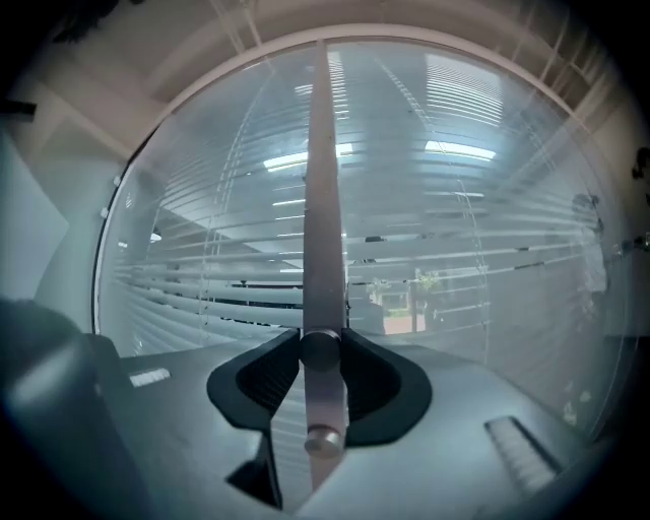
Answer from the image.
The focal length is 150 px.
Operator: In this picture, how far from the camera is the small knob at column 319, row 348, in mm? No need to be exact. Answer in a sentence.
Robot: Judging by eye, the small knob at column 319, row 348 is 105 mm from the camera.
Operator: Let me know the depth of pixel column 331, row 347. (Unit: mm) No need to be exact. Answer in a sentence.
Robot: Pixel column 331, row 347 is at a depth of 104 mm.
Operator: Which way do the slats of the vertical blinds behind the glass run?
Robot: The slats are horizontal, not vertical
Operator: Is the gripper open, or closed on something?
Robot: Closed on a flat bar
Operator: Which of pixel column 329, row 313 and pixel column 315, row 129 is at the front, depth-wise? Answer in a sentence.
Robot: Of pixel column 315, row 129 and pixel column 329, row 313, the one nearer the lens is pixel column 329, row 313.
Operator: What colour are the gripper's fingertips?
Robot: Black
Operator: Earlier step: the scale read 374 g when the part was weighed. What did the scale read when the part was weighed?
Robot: 374 g
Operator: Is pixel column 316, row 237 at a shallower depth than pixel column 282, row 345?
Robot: no
